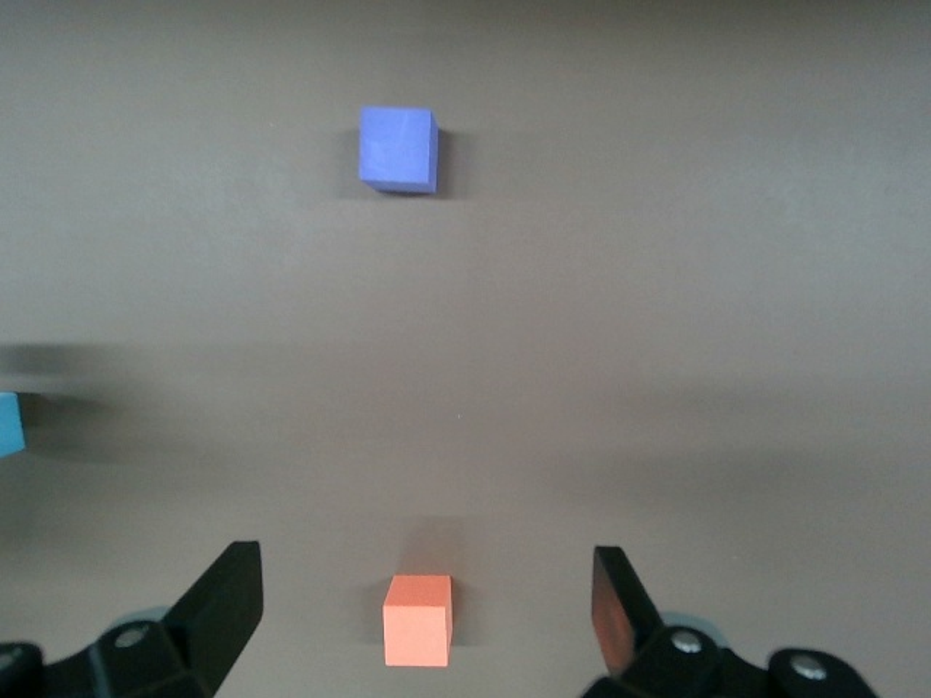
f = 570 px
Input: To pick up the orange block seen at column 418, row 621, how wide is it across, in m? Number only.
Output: 0.067
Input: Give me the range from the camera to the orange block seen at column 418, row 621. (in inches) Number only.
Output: 21.1
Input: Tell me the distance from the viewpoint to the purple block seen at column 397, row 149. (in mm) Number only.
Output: 469
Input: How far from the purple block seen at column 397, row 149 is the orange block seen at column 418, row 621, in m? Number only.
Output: 0.434
